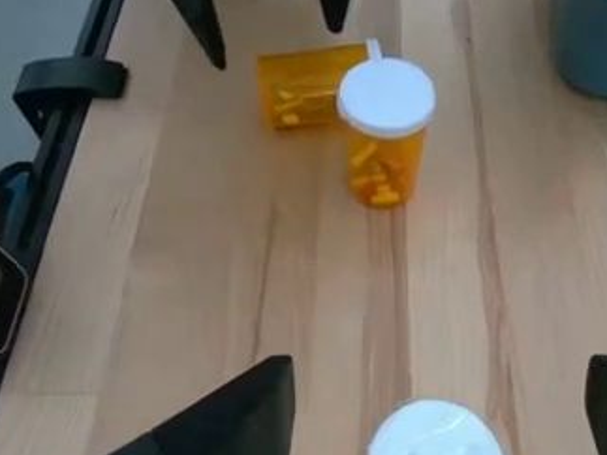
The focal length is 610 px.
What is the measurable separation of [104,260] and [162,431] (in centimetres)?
25.6

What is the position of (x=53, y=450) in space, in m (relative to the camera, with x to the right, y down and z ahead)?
(-0.106, 0.096, 0.267)

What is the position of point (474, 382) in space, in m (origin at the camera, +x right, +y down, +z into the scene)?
(0.079, 0.072, 0.270)

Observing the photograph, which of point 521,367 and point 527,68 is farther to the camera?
point 527,68

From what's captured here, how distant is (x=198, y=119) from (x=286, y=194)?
76 millimetres

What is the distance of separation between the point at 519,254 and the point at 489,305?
35mm

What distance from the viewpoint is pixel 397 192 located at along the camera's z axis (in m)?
0.319

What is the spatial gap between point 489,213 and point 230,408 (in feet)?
0.873

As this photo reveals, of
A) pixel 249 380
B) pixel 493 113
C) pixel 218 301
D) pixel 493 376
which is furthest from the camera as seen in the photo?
pixel 493 113

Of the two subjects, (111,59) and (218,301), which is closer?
(218,301)

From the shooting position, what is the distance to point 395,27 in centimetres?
40.8

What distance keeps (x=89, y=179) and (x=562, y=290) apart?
259 millimetres

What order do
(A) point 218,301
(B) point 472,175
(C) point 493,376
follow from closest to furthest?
(C) point 493,376 → (A) point 218,301 → (B) point 472,175

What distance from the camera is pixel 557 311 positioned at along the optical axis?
11.30 inches

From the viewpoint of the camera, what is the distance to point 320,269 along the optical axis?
1.012 ft

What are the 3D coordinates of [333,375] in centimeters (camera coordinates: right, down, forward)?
(1.4, 6.8, 27.7)

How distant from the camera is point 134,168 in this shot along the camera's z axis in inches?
13.83

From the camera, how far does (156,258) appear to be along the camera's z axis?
318 millimetres

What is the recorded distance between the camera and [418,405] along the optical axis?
0.201m

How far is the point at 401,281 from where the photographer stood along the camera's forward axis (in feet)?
0.991

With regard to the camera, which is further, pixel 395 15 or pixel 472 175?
pixel 395 15

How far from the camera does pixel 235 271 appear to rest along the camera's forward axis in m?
0.311

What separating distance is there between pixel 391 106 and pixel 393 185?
4.9 centimetres
